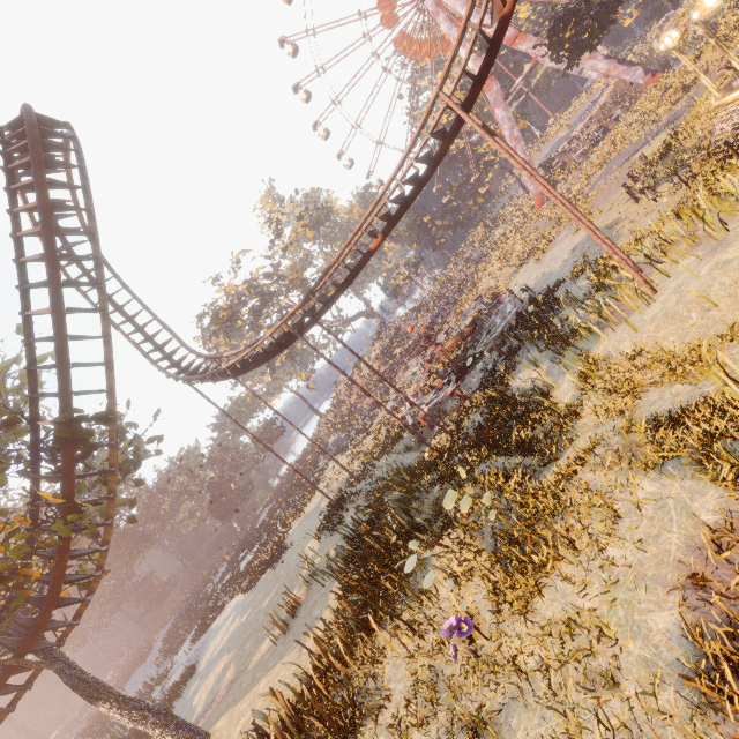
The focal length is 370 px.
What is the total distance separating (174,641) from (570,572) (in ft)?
164

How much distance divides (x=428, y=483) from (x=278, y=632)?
35.2 feet

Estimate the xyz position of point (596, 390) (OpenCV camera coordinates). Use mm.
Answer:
(7057, 664, 11492)

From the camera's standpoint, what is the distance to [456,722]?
19.5 feet

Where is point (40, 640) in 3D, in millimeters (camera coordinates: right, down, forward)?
(-11342, 9349, 12758)

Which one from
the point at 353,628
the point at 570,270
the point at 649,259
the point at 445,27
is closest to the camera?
the point at 353,628

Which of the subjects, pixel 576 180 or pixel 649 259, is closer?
pixel 649 259

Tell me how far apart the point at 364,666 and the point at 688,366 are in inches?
423

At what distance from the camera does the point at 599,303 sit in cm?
1412

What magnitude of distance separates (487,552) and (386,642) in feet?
10.4

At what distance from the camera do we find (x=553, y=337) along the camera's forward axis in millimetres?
16812

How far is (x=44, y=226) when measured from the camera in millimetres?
11625

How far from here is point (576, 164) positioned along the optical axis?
44188 millimetres

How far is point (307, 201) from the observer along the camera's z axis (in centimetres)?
6106

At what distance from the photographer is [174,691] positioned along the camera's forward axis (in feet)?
75.0

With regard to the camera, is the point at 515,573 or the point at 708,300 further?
the point at 708,300

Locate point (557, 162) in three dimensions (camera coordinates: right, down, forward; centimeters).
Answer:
(2485, -2745, 4894)

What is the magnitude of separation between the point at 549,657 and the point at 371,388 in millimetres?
49014

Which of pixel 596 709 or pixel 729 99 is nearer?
pixel 596 709

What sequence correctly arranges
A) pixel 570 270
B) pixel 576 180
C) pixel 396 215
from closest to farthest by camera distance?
pixel 396 215 → pixel 570 270 → pixel 576 180

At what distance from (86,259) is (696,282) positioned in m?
18.7

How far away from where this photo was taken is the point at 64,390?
1149 cm

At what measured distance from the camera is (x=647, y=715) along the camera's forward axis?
156 inches
